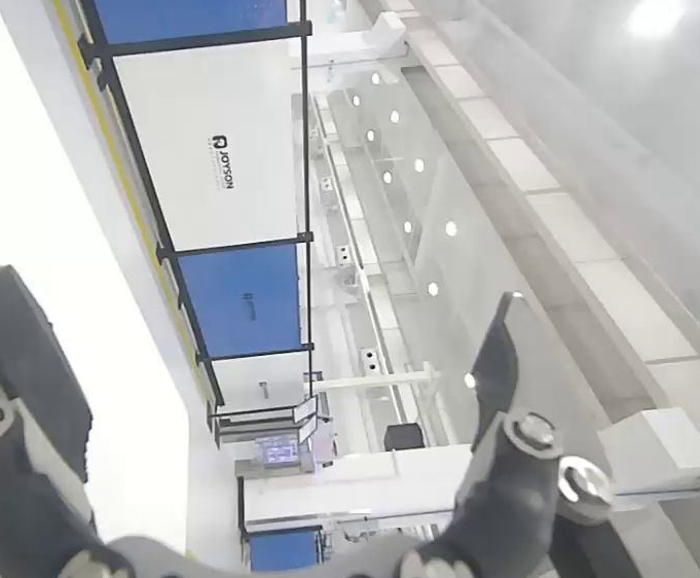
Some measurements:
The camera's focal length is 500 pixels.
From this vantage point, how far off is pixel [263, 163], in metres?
2.264 metres
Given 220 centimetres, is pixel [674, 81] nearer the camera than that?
no
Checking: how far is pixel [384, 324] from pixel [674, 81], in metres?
4.182 metres
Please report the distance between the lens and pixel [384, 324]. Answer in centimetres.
682.9 centimetres
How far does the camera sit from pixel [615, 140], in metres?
4.090 metres
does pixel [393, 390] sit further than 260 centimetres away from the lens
yes
